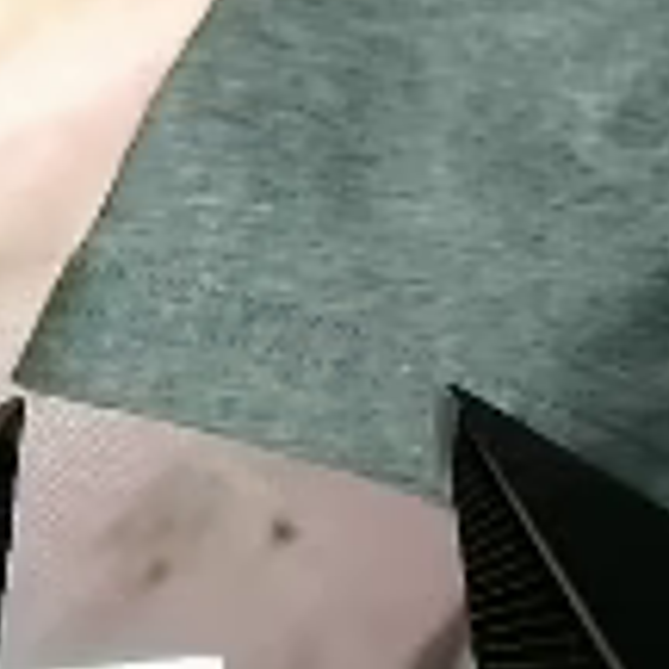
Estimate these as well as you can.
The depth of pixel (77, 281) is 22.6 cm.
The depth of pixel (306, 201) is 24.1 cm.
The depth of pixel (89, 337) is 23.2 cm.
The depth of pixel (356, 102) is 23.6 cm.
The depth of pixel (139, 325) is 23.6 cm.
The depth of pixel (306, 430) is 26.6 cm.
